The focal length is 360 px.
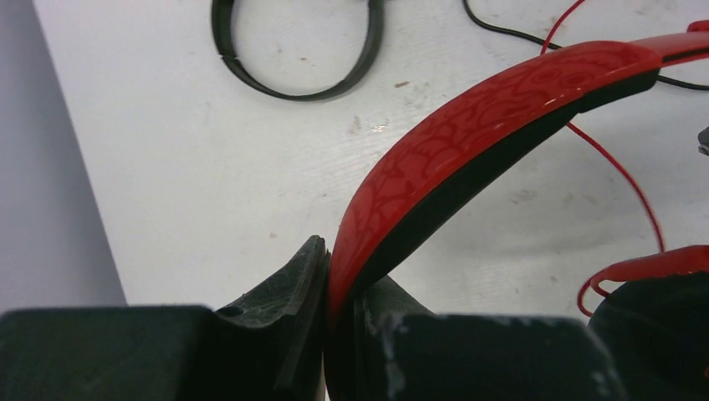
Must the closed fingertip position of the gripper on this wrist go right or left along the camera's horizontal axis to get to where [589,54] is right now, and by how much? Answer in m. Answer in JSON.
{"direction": "right", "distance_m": 0.056}

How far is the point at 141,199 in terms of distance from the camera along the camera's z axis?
41.9 centimetres

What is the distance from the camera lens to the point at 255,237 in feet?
1.25

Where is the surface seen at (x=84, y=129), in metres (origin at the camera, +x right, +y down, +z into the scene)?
(-0.323, -0.092, 0.431)

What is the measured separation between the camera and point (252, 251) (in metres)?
0.38

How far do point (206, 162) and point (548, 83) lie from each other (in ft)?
1.21

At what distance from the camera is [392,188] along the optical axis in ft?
0.28

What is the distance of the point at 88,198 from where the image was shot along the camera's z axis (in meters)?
0.45

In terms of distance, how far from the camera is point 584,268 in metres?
0.29

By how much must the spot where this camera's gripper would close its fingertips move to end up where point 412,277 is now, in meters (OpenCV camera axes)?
(0.061, 0.051, 0.187)

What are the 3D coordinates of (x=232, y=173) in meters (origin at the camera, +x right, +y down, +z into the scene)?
(-0.125, -0.033, 0.379)

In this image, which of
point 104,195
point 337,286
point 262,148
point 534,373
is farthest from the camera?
point 104,195

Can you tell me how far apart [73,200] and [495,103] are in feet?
1.73

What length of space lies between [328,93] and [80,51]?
322mm

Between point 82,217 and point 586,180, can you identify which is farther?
point 82,217

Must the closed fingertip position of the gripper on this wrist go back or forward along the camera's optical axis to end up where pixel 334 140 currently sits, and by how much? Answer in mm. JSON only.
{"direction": "forward", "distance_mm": 192}

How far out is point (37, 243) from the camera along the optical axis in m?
0.40

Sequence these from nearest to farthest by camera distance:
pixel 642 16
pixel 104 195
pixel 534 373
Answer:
pixel 534 373
pixel 642 16
pixel 104 195

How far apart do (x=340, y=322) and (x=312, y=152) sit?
10.87 inches

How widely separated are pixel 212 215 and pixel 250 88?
141mm

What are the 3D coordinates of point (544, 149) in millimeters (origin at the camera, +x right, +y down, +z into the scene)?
(155, -45, 290)

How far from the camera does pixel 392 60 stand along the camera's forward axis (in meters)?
0.32

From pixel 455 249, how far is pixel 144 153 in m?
0.35

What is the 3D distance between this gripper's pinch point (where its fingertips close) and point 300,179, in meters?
0.22

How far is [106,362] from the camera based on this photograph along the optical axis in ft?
0.10

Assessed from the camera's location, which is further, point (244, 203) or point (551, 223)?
point (244, 203)

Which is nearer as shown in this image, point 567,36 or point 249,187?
point 567,36
